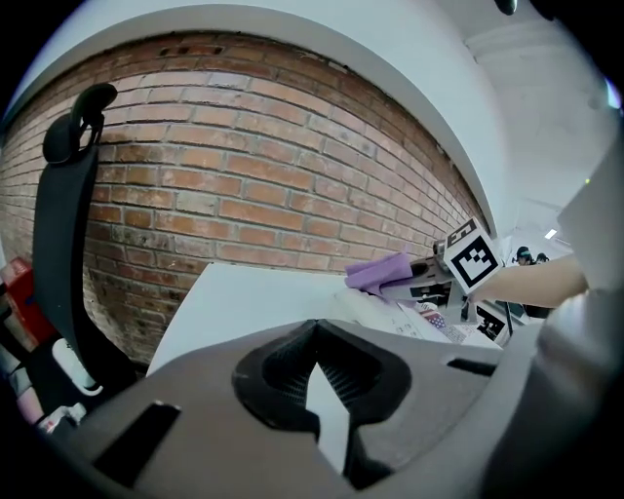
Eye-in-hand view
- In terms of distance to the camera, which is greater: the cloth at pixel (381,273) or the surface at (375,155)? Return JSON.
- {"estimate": "surface at (375,155)"}
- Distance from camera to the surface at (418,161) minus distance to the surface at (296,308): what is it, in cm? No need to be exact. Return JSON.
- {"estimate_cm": 20}
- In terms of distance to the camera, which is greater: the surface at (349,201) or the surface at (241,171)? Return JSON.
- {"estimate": "surface at (349,201)"}
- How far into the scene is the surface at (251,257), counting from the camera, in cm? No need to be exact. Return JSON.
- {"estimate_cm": 41}
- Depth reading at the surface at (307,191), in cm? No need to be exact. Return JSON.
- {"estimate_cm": 40}
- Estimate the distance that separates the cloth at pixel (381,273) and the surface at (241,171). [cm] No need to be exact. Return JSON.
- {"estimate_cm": 40}
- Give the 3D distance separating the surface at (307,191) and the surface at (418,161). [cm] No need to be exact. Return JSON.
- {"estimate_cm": 53}
